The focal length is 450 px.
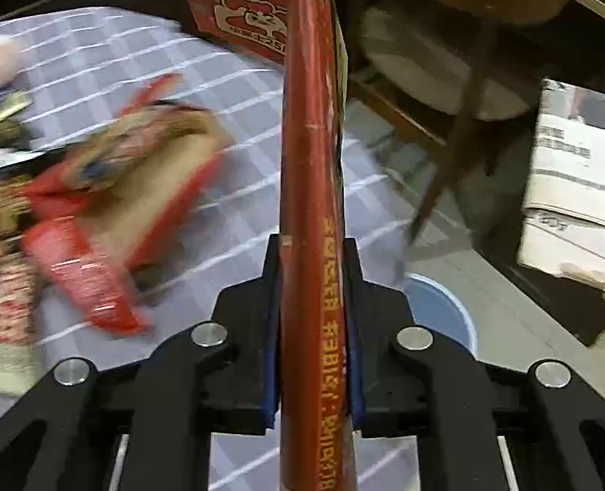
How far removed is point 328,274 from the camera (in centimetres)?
8.4

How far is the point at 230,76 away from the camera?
0.322m

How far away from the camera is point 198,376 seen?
0.074 m

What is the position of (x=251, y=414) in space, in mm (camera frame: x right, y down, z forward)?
(-8, 28, 71)

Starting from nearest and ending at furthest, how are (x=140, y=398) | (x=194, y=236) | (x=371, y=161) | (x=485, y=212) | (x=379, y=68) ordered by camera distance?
(x=140, y=398), (x=194, y=236), (x=371, y=161), (x=379, y=68), (x=485, y=212)

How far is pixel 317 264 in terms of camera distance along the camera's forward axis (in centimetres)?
8.4

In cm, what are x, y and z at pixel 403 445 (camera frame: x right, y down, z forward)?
(4.6, 9.8, 19.8)

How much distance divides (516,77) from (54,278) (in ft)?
3.105

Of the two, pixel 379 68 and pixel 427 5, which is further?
pixel 427 5

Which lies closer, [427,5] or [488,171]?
[427,5]

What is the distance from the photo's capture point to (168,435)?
0.197 feet

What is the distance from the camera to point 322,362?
7.9 centimetres

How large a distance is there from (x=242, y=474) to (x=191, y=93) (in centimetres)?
25.3

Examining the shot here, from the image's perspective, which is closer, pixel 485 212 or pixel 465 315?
pixel 465 315

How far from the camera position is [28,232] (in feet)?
0.648

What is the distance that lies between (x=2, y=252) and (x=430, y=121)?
915 mm

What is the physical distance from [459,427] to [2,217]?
0.249 m

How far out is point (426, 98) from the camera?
808mm

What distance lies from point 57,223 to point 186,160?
0.252 feet

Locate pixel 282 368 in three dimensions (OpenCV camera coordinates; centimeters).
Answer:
(-0.4, 2.3, 8.3)

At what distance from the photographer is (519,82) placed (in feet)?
2.745

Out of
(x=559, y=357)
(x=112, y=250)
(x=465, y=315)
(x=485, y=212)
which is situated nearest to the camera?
(x=112, y=250)

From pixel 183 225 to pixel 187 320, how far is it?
0.189 feet
